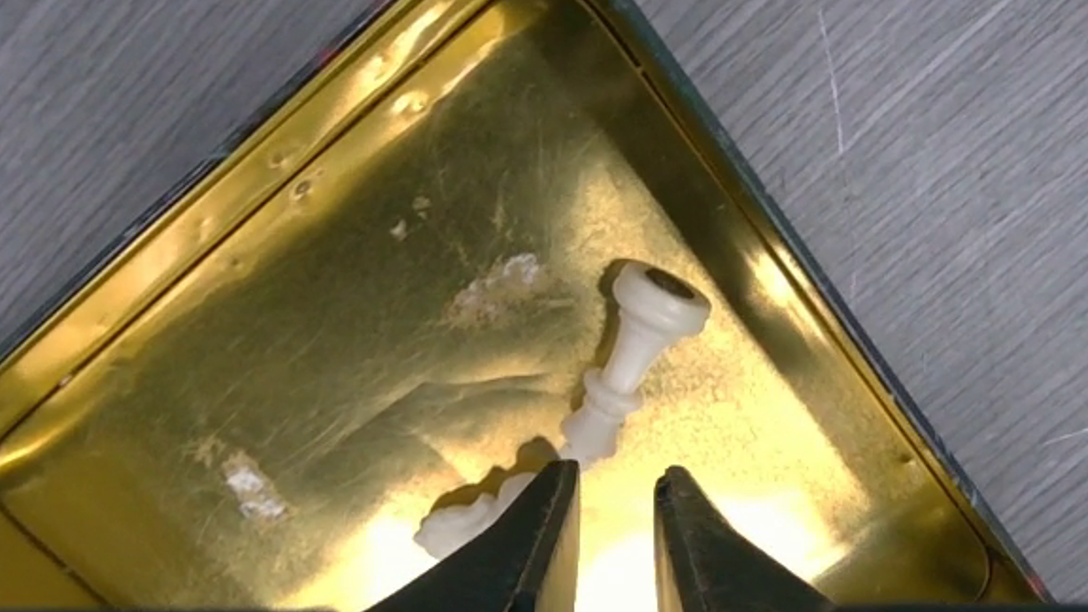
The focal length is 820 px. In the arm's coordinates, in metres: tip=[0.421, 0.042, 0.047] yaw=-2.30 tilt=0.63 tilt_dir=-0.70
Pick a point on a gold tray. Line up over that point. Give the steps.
Gold tray: pixel (329, 333)
Where the gripper would land: (616, 441)
Offset right in the image ≈ -0.060 m
Offset up in the image ≈ 0.023 m
Image right, in the arm's axes = (cos(yaw), sin(yaw)) = (cos(-2.30), sin(-2.30)) = (-0.666, -0.746)
Image up, in the arm's axes = (-sin(yaw), cos(yaw)) = (0.746, -0.666)
Move = offset right × image right + offset up × image up = -0.060 × (-0.666, -0.746) + 0.023 × (0.746, -0.666) = (0.057, 0.029) m
New position = tip + move = (0.421, 0.042) + (0.057, 0.029) = (0.478, 0.071) m
Distance to move = √(0.057² + 0.029²) = 0.064 m
Lined up already (within 0.02 m)? 0.064 ≥ 0.02, so no
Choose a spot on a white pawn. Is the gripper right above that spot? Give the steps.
White pawn: pixel (663, 310)
Where the gripper would land: (616, 441)
Offset right in the image ≈ 0.010 m
Offset up in the image ≈ 0.029 m
Image right, in the arm's axes = (cos(yaw), sin(yaw)) = (cos(-2.30), sin(-2.30)) = (-0.666, -0.746)
Image up, in the arm's axes = (-sin(yaw), cos(yaw)) = (0.746, -0.666)
Move = offset right × image right + offset up × image up = 0.010 × (-0.666, -0.746) + 0.029 × (0.746, -0.666) = (0.015, -0.027) m
New position = tip + move = (0.421, 0.042) + (0.015, -0.027) = (0.436, 0.015) m
Distance to move = √(0.015² + (-0.027)²) = 0.031 m
Lined up (within 0.02 m)? 0.031 ≥ 0.02, so no
